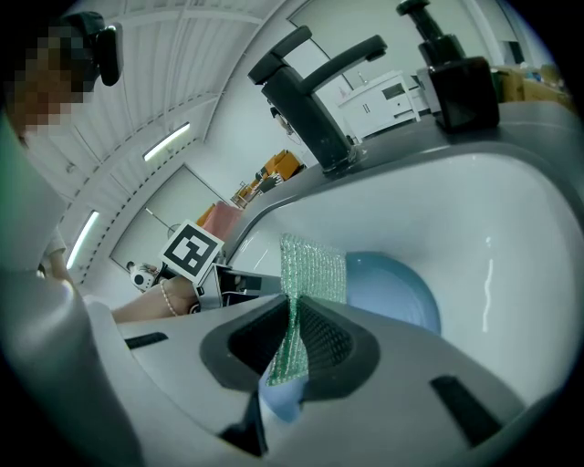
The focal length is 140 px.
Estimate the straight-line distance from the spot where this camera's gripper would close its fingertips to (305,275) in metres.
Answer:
0.029

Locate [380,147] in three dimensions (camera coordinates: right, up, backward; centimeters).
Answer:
(11.3, 10.9, -14.4)

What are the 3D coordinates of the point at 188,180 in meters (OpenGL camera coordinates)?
(-3.021, 1.485, -3.272)

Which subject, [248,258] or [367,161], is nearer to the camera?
[367,161]

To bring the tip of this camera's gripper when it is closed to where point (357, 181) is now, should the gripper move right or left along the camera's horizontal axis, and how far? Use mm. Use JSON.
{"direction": "right", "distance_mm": 87}

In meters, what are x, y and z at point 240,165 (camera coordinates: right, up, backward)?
(-1.588, 1.989, -3.762)

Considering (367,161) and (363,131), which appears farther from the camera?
(363,131)

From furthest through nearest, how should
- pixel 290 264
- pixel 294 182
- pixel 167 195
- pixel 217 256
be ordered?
pixel 167 195 > pixel 294 182 > pixel 217 256 > pixel 290 264

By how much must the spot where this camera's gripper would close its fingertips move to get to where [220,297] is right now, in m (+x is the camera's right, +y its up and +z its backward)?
(-0.087, -0.033, -0.049)

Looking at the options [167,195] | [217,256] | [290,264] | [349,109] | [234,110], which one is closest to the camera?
[290,264]

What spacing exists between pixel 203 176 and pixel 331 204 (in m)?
4.514

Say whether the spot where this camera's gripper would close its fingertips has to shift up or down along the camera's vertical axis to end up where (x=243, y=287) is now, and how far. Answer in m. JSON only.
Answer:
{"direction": "down", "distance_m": 0.033}

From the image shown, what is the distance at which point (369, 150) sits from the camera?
0.517 ft

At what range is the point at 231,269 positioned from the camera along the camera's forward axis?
191mm

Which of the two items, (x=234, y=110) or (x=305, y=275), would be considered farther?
(x=234, y=110)

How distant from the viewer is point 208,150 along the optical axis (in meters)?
3.456

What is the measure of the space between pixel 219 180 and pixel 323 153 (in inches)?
176.69

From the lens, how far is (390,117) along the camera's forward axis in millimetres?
1284

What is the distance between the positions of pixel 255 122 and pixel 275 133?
1.768 ft

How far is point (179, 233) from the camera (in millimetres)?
157

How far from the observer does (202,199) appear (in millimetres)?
3545

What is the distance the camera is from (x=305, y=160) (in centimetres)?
289.2

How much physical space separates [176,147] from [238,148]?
170.6 cm

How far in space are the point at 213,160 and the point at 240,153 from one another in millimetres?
985

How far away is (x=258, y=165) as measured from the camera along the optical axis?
11.637ft

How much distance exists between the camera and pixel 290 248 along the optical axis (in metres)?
0.128

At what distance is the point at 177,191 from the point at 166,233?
3.842ft
